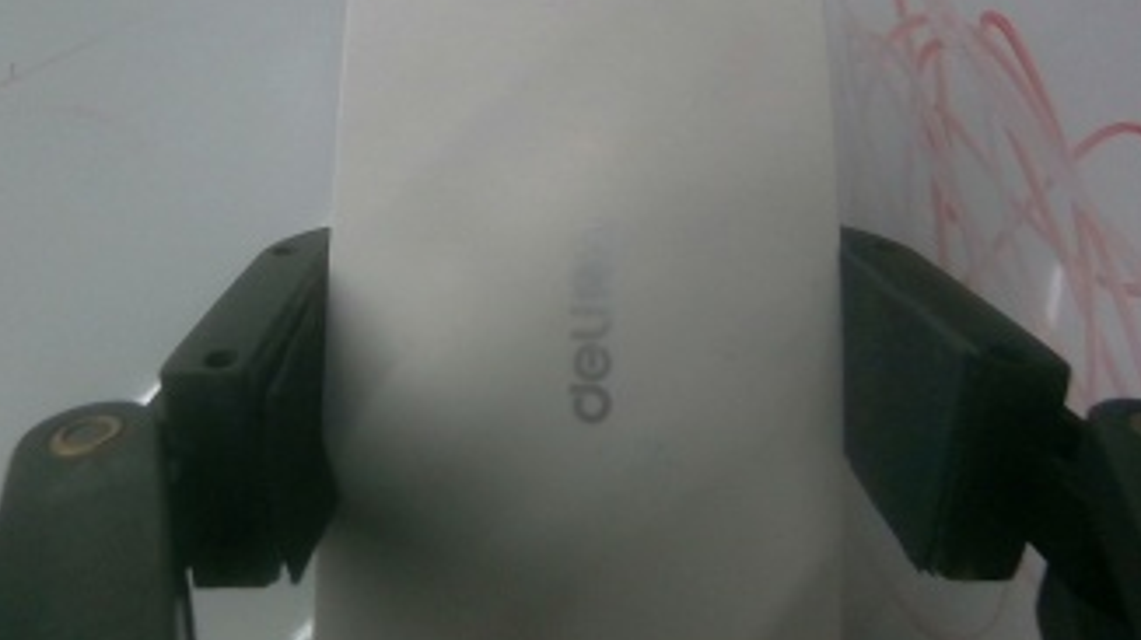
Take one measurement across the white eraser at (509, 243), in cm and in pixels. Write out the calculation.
Physical size ≈ 5.9 cm
Edge pixels: (334, 243), (834, 243)
Apparent size = 834 − 334 = 500 px
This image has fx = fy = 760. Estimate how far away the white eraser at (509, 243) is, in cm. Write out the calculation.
Distance from the camera = focal length × physical size ÷ apparent size = 760 × 5.9 ÷ 500 = 9.0 cm
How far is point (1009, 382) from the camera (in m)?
0.067
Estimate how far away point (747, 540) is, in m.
0.085
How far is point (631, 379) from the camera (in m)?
0.086
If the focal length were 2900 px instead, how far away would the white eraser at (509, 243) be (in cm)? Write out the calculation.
Distance from the camera = focal length × physical size ÷ apparent size = 2900 × 5.9 ÷ 500 = 34.2 cm
